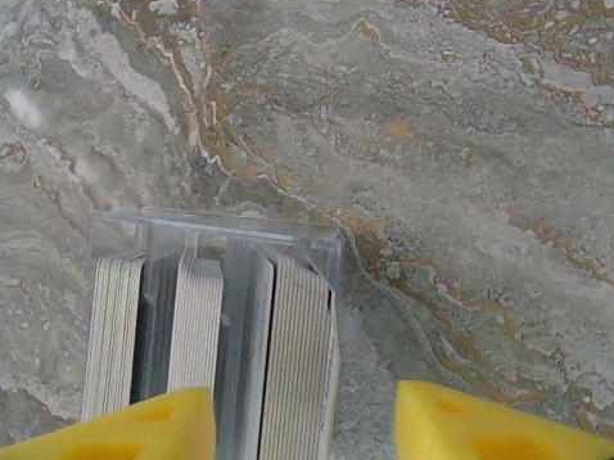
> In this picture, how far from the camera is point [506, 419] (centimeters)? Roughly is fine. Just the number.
8
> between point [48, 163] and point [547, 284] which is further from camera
point [48, 163]
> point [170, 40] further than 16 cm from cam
Yes.
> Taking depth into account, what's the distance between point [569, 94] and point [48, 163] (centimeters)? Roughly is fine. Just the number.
23
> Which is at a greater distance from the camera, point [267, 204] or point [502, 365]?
point [267, 204]
